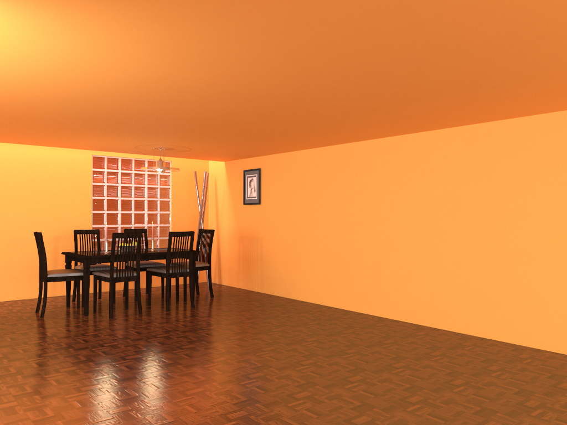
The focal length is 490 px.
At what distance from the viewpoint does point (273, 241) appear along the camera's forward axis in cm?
599

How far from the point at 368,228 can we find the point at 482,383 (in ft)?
7.13

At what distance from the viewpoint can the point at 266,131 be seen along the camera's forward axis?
14.3ft

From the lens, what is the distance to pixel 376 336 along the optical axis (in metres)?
3.95

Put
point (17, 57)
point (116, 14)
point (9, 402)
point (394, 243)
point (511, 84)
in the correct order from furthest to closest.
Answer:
1. point (394, 243)
2. point (511, 84)
3. point (9, 402)
4. point (17, 57)
5. point (116, 14)

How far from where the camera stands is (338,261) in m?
5.15

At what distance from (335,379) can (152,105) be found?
7.01ft

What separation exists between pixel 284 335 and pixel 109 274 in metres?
1.85

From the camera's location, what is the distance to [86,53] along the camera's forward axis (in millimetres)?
2280

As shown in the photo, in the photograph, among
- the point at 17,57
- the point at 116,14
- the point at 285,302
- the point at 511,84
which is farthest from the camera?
the point at 285,302

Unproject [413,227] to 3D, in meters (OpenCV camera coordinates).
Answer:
(1.17, 0.13, 4.43)

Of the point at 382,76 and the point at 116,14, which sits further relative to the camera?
the point at 382,76

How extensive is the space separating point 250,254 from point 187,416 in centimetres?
402

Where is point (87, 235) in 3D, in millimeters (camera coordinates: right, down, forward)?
(-2415, 283, 6057)

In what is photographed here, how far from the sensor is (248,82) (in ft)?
9.07

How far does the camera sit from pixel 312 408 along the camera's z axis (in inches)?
97.1

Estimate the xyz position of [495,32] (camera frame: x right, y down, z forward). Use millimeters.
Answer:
(863, -732, 2001)

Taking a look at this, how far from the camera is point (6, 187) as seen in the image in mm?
5498

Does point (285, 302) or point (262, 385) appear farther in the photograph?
point (285, 302)

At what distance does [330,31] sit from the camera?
2.00m

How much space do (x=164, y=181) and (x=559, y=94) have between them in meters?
5.00

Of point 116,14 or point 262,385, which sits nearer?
point 116,14

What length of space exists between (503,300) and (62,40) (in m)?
3.44
